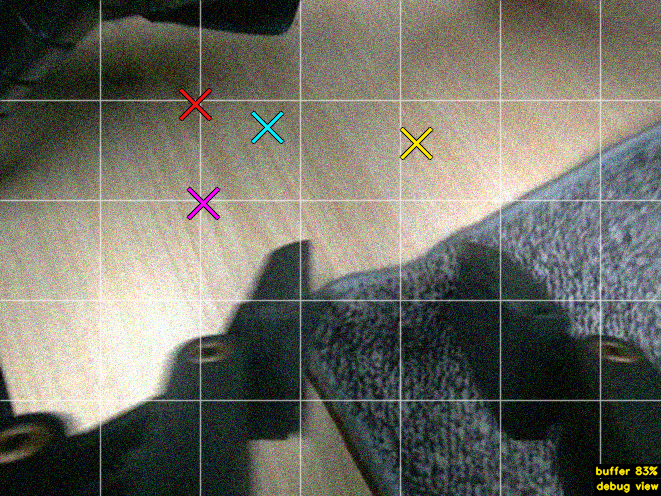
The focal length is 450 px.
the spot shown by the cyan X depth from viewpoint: 140 mm.
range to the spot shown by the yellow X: 140 mm.
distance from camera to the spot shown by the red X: 143 mm.
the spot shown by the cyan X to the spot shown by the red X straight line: 25 mm.
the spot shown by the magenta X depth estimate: 130 mm.
